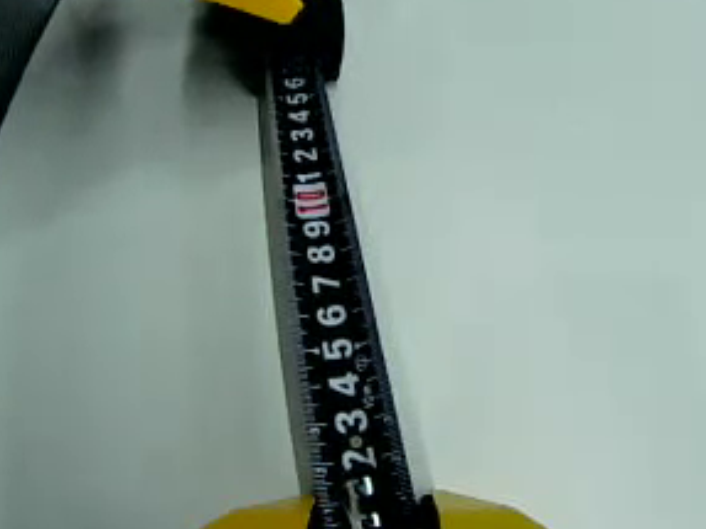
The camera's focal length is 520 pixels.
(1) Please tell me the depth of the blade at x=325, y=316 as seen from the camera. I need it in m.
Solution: 0.138
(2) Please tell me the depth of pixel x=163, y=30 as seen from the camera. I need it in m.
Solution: 0.237
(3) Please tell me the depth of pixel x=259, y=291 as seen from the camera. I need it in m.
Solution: 0.160
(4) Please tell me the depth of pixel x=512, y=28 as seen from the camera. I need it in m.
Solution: 0.229
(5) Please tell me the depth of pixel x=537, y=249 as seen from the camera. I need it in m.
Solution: 0.165
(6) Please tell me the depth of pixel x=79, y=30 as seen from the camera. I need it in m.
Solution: 0.248
